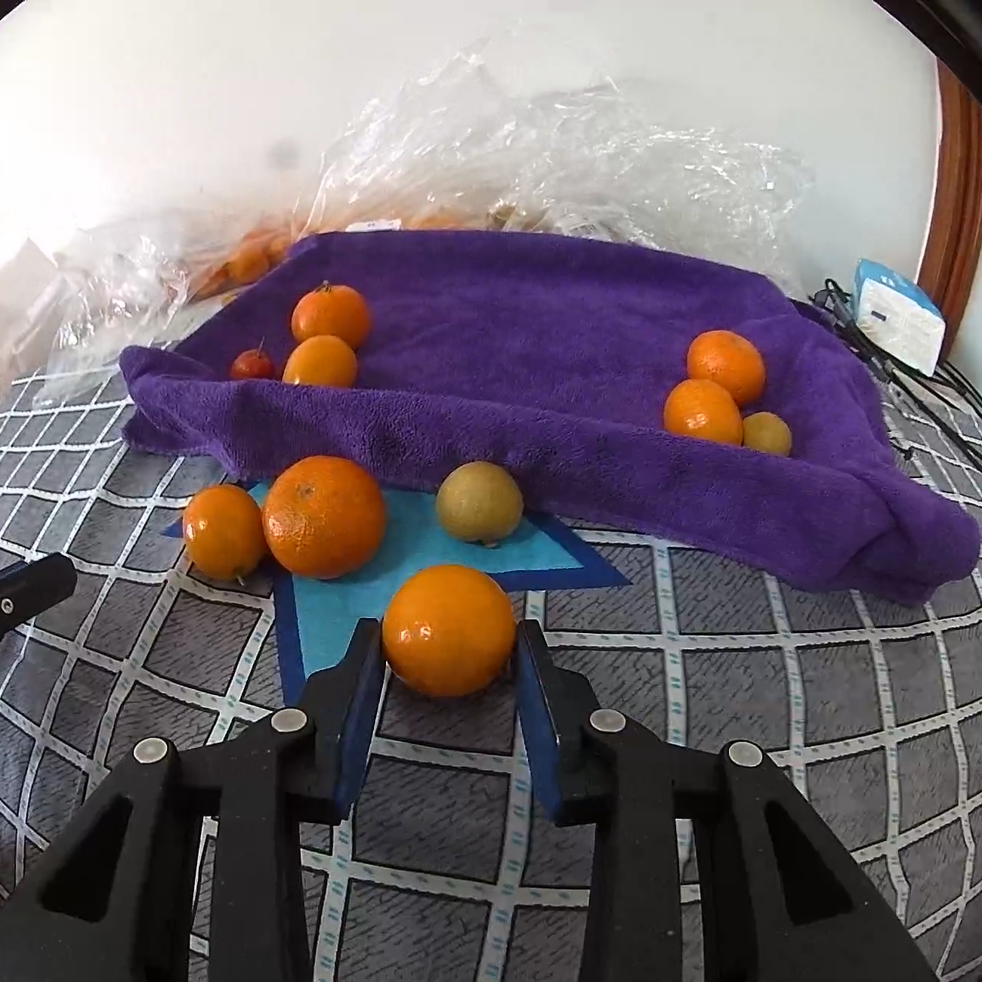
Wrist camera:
Judging by depth from the camera, is the purple towel seen at column 514, row 362 closer or farther than the loose orange seen at column 449, row 628?
farther
if the fingers only open to 0.07 m, is the loose orange seen at column 449, row 628 too wide for them?
no
On the screen, to get to the purple towel seen at column 514, row 362, which vertical direction does the loose orange seen at column 449, row 628 need to take?
up
